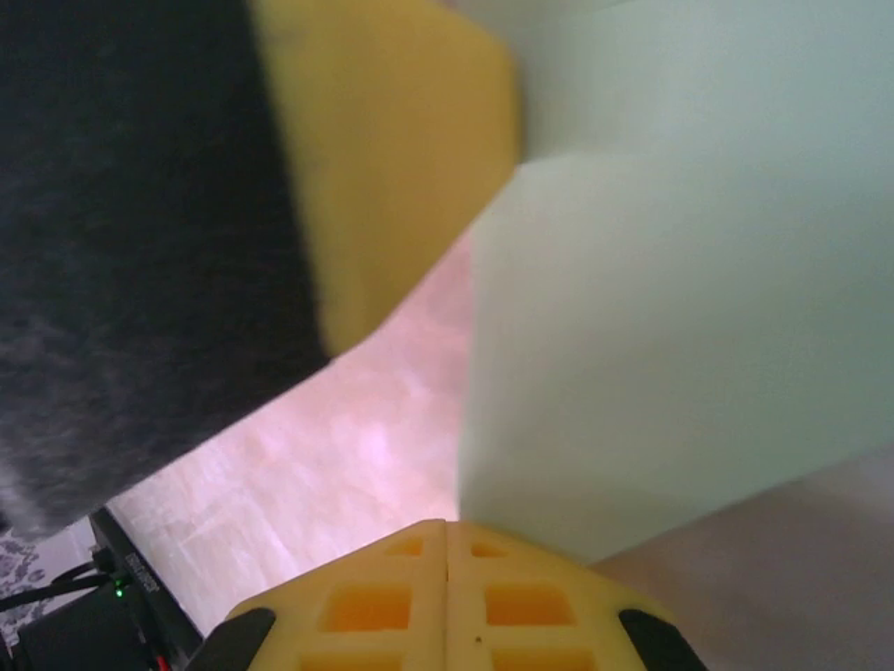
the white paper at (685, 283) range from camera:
0.064 m
